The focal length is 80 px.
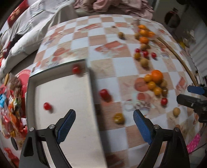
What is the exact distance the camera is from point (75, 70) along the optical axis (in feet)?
0.637

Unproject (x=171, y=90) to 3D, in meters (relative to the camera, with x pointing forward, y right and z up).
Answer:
(0.193, 0.220, -0.007)

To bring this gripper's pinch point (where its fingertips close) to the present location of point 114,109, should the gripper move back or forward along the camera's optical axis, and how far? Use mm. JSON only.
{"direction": "forward", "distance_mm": 52}

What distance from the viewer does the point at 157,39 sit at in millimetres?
267

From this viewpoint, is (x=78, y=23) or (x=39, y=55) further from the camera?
(x=78, y=23)

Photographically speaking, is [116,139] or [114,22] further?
[114,22]

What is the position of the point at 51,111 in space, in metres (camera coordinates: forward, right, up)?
(0.173, -0.141, -0.064)

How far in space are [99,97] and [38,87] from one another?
206 mm

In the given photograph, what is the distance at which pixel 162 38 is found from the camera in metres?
0.275

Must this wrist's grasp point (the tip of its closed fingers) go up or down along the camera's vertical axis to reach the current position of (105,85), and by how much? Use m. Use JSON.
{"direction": "up", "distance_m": 0.041}

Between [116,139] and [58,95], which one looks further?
[58,95]

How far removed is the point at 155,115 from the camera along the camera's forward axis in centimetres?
17.3

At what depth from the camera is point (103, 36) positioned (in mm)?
258

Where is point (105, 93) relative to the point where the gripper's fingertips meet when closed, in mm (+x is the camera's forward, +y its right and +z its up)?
(45, 4, 23)

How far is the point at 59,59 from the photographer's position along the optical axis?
0.230 metres

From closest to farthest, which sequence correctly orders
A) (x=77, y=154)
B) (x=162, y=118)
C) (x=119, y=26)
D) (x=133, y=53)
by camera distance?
1. (x=77, y=154)
2. (x=162, y=118)
3. (x=133, y=53)
4. (x=119, y=26)

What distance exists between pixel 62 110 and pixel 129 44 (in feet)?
0.963

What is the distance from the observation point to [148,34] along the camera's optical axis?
9.24 inches

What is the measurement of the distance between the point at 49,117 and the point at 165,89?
327mm

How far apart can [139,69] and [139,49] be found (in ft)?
0.239

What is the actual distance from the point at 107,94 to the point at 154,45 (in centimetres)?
29.2

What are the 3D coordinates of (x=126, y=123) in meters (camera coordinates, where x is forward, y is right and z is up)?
(0.171, 0.052, -0.085)

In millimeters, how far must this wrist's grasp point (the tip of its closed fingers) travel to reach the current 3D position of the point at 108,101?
59

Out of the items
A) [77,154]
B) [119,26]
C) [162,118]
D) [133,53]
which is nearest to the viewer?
[77,154]

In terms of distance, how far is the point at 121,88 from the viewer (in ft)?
0.646

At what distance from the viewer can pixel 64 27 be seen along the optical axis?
0.300 meters

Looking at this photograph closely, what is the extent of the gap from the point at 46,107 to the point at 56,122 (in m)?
0.044
